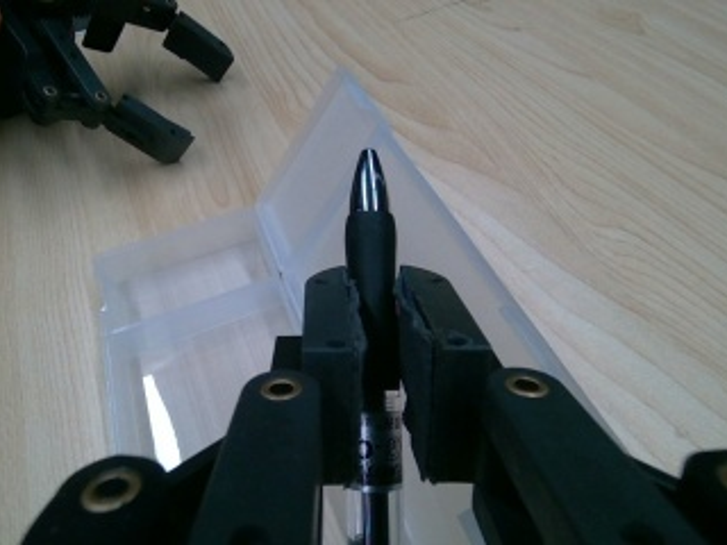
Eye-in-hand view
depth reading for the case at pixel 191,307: 20 centimetres
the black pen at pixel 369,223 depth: 10 centimetres
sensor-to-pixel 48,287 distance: 22 centimetres
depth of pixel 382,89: 30 centimetres
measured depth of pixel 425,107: 29 centimetres
